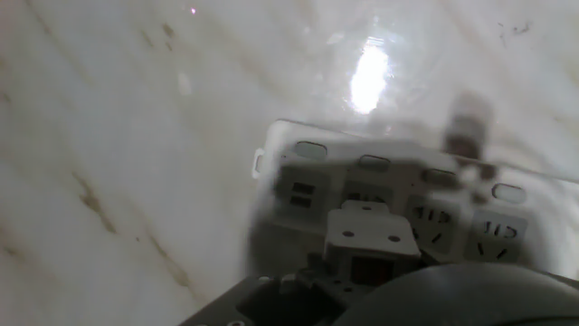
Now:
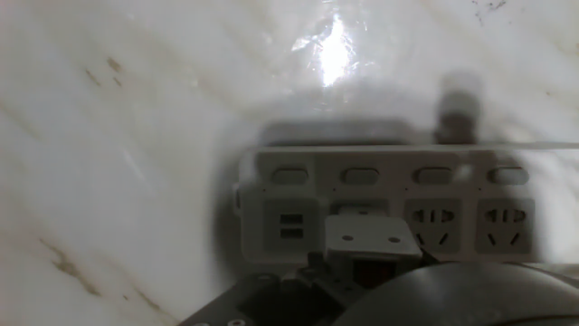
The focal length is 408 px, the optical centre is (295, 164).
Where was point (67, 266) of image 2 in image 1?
[91, 201]
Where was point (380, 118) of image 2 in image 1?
[398, 117]
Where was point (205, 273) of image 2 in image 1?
[214, 231]
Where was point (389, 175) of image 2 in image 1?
[397, 166]
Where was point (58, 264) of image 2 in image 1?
[83, 198]
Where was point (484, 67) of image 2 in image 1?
[501, 86]
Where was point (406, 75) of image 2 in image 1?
[428, 82]
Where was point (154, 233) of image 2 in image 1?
[175, 186]
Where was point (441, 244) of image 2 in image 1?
[433, 242]
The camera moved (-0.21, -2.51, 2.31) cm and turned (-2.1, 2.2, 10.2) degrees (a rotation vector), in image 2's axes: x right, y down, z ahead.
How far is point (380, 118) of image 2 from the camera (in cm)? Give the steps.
Same point in image 1: (398, 117)
Lens distortion: small
Without the rotation = (398, 117) rotated by (2.1, -2.2, -10.2) degrees = (371, 86)
Parallax in y = 86 - 118 = -32 px
Pixels from centre = 86 - 164 = -78 px
Depth = (focal length * move down - pixels from centre * move ahead) / parallax = (408 * (-2.51) - (-78) * 2.31) / (-32) = (-1024.08 - (-180.18)) / (-32) = -843.9 / (-32) = 26.4 cm
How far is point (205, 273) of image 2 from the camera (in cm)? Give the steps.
Same point in image 1: (214, 231)
Lens distortion: small
Without the rotation = (214, 231) rotated by (2.1, -2.2, -10.2) degrees = (210, 231)
Parallax in y = 231 - 273 = -42 px
Pixels from centre = 231 - 164 = 67 px
Depth = (focal length * move down - pixels from centre * move ahead) / parallax = (408 * (-2.51) - 67 * 2.31) / (-42) = (-1024.08 - 154.77) / (-42) = -1178.85 / (-42) = 28.1 cm
